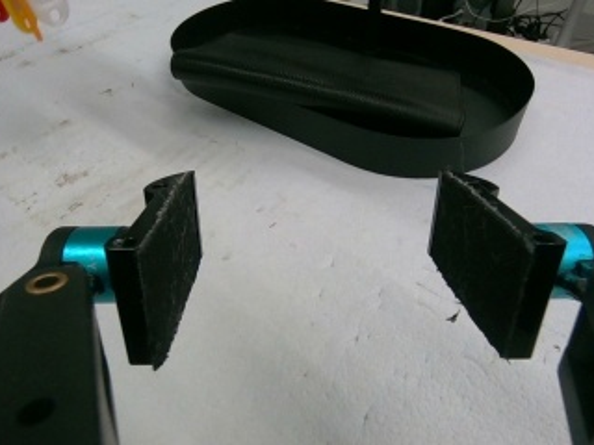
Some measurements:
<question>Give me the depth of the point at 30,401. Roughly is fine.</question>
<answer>2 in</answer>
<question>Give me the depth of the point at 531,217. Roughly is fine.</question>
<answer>9 in</answer>
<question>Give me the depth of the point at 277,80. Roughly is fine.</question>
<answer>10 in</answer>
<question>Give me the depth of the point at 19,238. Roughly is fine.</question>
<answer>9 in</answer>
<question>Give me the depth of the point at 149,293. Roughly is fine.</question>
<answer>3 in</answer>
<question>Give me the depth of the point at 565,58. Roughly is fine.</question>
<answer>14 in</answer>
